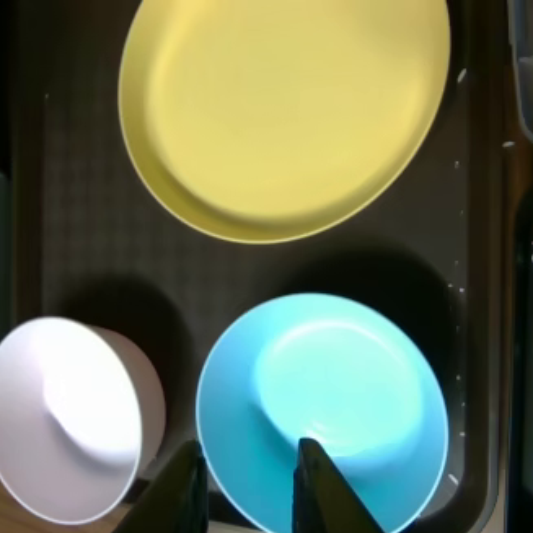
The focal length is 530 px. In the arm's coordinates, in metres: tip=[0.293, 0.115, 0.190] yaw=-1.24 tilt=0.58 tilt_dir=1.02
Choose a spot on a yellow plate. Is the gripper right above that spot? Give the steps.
Yellow plate: pixel (281, 106)
Spot straight below the gripper: (389, 363)
Error right in the picture ~ -0.059 m
Error up in the picture ~ 0.141 m
Picture right, in the arm's axes = (cos(yaw), sin(yaw)) = (cos(-1.24), sin(-1.24)) = (0.325, -0.946)
Picture up, in the arm's axes = (-sin(yaw), cos(yaw)) = (0.946, 0.325)
Move = error right * picture right + error up * picture up = -0.059 * (0.325, -0.946) + 0.141 * (0.946, 0.325) = (0.114, 0.102) m
Target = tip + move = (0.293, 0.115) + (0.114, 0.102) = (0.407, 0.217) m
Distance to move = sqrt(0.114**2 + 0.102**2) = 0.153 m
Lined up (within 0.02 m)? 0.153 >= 0.02, so no
